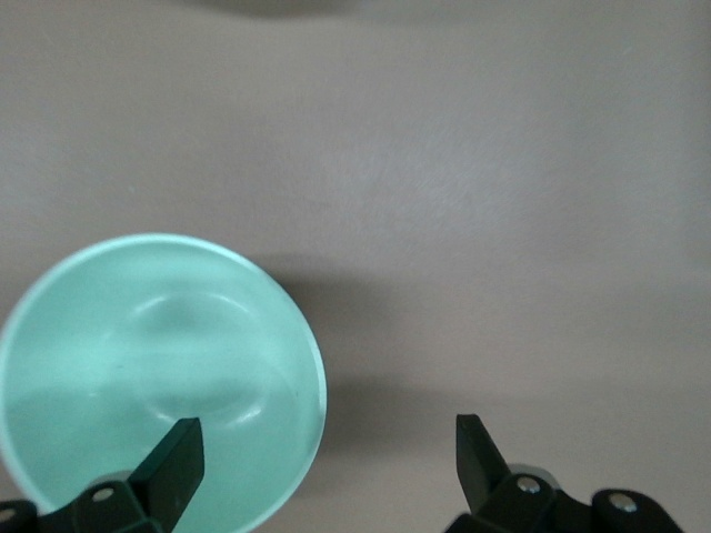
Prompt: what is distance of point <462, 128> to the camera
Response: 22.1 centimetres

Prompt: distance from camera to point <117, 18>?
Response: 20.8 centimetres

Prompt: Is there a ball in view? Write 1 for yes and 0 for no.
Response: 0

Prompt: Where in the image do you see a green bowl, and how far from the camera (in centimetres)?
Response: <156, 378>, 21.9 centimetres

